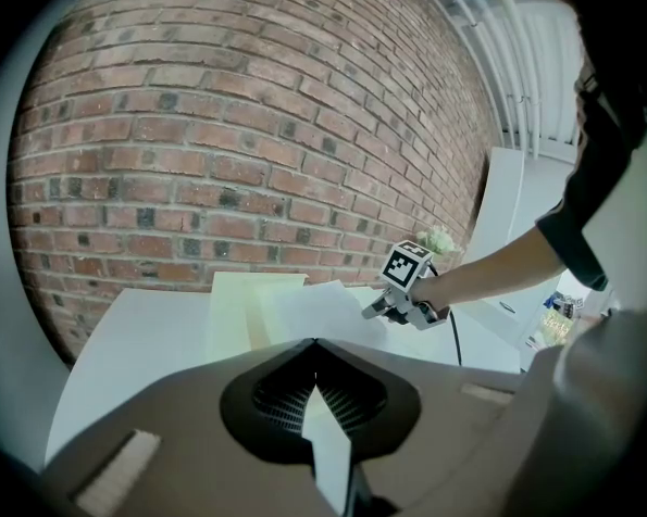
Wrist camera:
> Camera-to-point at (195,295) range? Measure in m. Round it.
0.32
> For this image, determine the depth of the point at (184,236). Measure in m. Round it.
0.28
> Determine whether the point at (286,191) is located at a distance greater than 0.18 m from the camera.
Yes
> 0.6 m: is the point at (199,164) farther than that from the camera?
No
> Looking at this photo, what's the depth of the point at (282,238)? Measure in m. Round it.
0.40
> If I drew a straight line from the point at (199,164) to the point at (306,214), how long would it be? Measure in m. Round it.
0.26
> Tell me the distance from the viewpoint to the point at (306,214). Measure in m. Round it.
0.41
